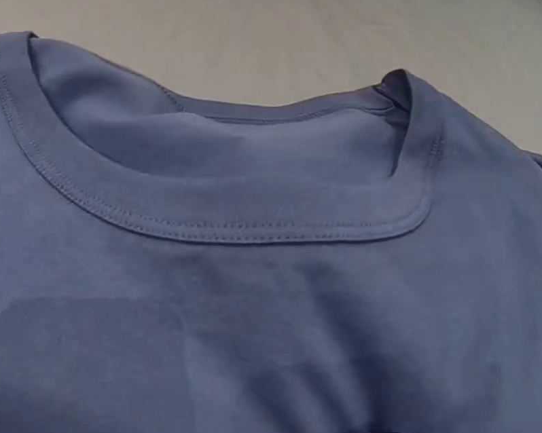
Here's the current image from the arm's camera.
(1) How much distance separates the camera from the point at column 98, row 377?
Solution: 11.1cm
(2) Using depth, how far is the point at column 247, row 201 from the point at column 320, row 180?
Solution: 3.9cm
(3) Checking: how far is the point at column 247, row 201 from my camera right now?
Solution: 16.2cm
(4) Roughly how far is the point at column 192, row 66 from the point at column 98, row 377 in the actual scene?
Solution: 14.4cm
(5) checking depth order, the point at column 152, row 288 or the point at column 192, row 66 nearer the camera?
Solution: the point at column 152, row 288
(6) Hey, which is nearer the camera, the point at column 320, row 180 or the point at column 161, row 248?
Solution: the point at column 161, row 248
(7) Camera distance of the point at column 1, row 1?
Solution: 19.8cm
(8) Compute the norm of the vector from the point at column 1, row 1 to the point at column 152, row 288.
Solution: 23.7cm
